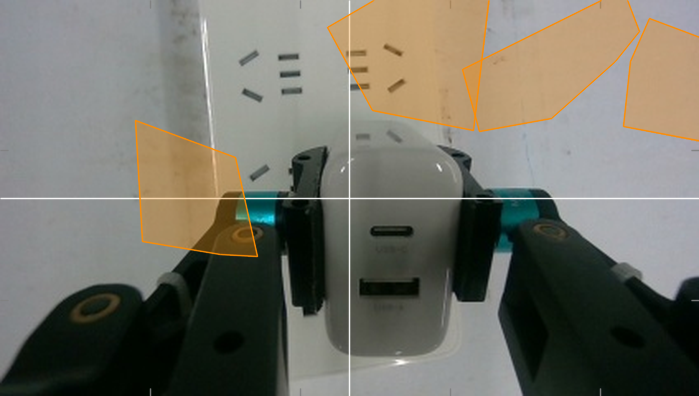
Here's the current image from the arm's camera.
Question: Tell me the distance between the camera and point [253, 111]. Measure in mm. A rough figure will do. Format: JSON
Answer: {"answer_mm": 131}

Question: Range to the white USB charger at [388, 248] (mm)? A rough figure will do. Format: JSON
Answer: {"answer_mm": 87}

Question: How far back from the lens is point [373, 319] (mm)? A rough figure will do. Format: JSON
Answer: {"answer_mm": 94}

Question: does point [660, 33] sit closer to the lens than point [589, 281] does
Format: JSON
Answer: {"answer": false}

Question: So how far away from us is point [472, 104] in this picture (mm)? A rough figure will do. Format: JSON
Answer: {"answer_mm": 171}

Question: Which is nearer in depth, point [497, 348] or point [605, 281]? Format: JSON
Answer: {"answer": "point [605, 281]"}

